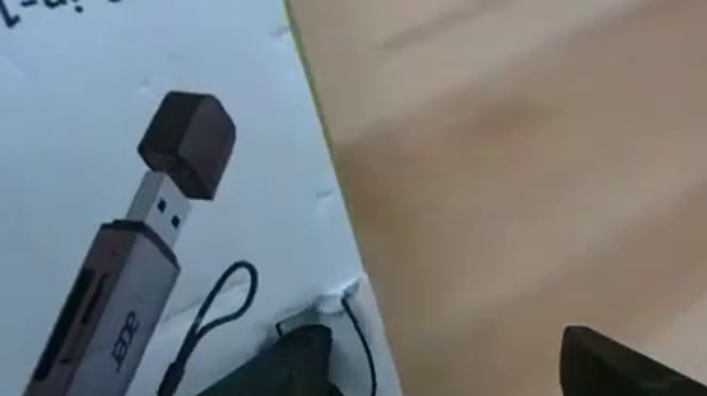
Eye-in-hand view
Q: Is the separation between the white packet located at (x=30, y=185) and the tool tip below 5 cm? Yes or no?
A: no
